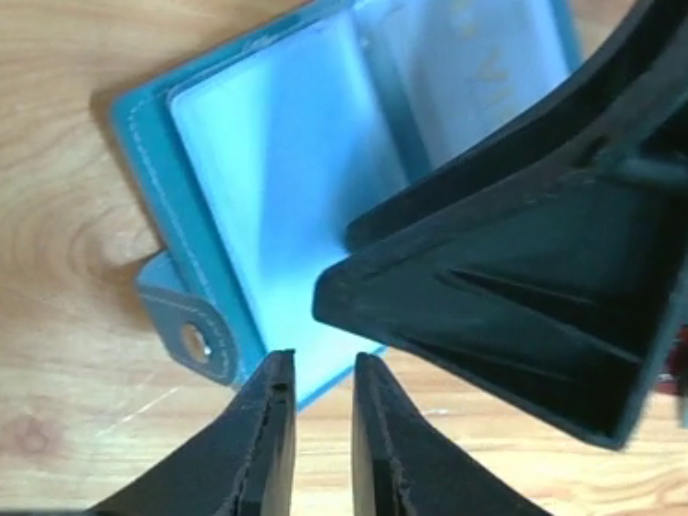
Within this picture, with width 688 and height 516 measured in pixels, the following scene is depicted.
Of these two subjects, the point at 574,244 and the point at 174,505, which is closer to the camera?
the point at 174,505

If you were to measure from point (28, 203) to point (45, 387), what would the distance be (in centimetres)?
4.6

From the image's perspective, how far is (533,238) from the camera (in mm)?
170

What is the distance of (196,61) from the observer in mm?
200

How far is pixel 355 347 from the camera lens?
0.240 meters

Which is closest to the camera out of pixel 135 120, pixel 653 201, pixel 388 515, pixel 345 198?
pixel 388 515

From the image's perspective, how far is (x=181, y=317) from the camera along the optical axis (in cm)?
19.6

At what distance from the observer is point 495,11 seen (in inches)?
9.49

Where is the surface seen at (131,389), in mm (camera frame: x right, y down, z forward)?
(-56, 35, 208)

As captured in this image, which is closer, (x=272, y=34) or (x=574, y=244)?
(x=574, y=244)

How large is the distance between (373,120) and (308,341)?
6.5cm

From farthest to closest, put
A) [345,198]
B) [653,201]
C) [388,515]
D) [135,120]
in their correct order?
[345,198], [135,120], [653,201], [388,515]

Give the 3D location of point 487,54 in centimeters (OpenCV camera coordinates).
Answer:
(4.3, -6.1, 24.2)

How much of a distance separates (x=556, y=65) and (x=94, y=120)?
0.486 ft

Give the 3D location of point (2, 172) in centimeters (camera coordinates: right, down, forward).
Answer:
(-7.9, -2.0, 18.2)

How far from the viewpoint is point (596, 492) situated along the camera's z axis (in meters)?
0.328

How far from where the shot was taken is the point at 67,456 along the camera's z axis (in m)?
0.201

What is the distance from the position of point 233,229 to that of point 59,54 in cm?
5.9

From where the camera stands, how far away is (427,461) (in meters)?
0.093

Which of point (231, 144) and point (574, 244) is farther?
point (231, 144)

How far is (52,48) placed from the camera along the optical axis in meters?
0.185

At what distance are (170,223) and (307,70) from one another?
0.055 m

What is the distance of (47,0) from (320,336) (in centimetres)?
11.3
